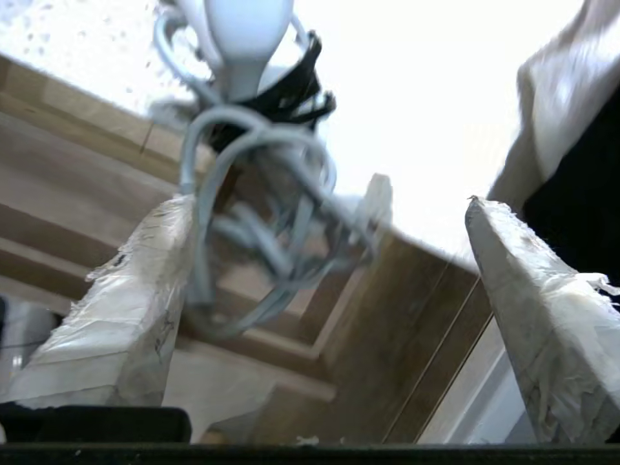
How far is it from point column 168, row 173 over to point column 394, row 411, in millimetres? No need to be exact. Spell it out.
Five hundred sixty-eight millimetres.
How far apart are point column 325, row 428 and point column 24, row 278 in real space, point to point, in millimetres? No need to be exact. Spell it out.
Six hundred twenty-six millimetres.
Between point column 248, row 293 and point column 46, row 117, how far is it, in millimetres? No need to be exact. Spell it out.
Four hundred eighty-five millimetres.
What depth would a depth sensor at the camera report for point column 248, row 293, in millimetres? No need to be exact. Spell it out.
Eight hundred sixty-three millimetres.
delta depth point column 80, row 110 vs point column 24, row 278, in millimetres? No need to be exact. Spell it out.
One hundred three millimetres.
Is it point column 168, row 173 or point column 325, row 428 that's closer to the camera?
Point column 168, row 173.
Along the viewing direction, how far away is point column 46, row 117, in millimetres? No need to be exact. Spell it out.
Six hundred ninety-five millimetres.
